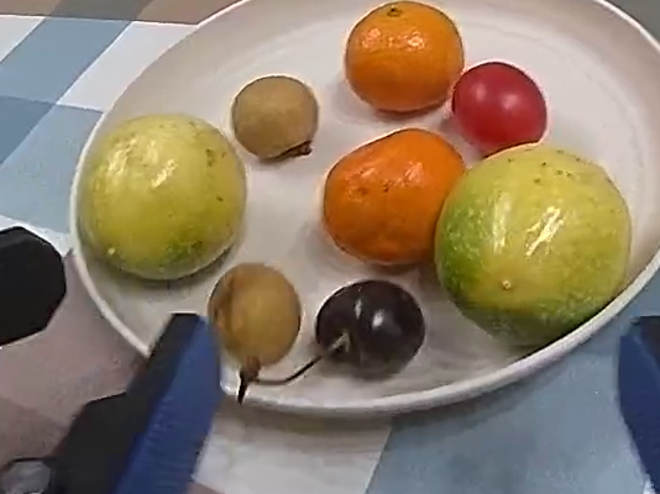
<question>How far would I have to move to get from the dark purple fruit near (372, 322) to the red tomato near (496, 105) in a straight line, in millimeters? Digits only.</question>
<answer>85</answer>
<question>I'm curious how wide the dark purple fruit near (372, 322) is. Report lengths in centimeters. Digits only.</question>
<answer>2.6</answer>
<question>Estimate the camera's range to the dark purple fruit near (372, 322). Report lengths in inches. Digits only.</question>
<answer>7.0</answer>
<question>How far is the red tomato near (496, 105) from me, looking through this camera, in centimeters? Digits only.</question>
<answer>23.3</answer>
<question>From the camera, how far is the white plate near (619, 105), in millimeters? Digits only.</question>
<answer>251</answer>
